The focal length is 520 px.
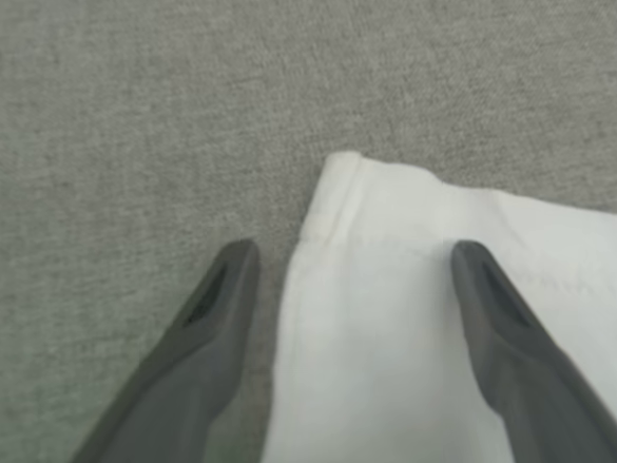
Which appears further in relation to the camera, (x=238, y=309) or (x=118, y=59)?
(x=118, y=59)

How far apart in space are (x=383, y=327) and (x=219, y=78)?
7.3cm

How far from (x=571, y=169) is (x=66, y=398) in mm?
119

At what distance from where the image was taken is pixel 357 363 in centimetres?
10.4

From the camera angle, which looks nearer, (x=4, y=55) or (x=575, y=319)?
(x=575, y=319)

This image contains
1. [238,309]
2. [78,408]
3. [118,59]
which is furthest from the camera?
[118,59]

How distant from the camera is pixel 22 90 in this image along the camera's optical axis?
135 millimetres

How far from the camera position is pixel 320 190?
0.118 metres

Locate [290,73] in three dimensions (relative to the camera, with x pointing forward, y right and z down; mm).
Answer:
(129, -4, -40)

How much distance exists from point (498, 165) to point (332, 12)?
0.060m

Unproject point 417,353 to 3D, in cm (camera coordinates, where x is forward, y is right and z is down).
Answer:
(10.3, 2.2, 2.4)

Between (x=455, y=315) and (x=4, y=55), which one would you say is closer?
(x=455, y=315)

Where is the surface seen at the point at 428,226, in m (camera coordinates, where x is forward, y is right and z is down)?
(0.113, 0.027, -0.001)

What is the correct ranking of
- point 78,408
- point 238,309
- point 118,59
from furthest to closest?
point 118,59, point 78,408, point 238,309

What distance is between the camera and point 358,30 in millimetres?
132

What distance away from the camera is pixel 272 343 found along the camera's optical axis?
110 mm

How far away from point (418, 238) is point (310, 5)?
0.070 meters

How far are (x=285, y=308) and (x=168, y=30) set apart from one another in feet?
0.261

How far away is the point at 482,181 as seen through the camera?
0.379 feet

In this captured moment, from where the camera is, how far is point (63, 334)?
11.5 centimetres

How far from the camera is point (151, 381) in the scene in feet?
0.246

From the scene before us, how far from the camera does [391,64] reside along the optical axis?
12.8 centimetres

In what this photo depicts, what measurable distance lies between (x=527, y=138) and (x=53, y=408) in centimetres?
11.8
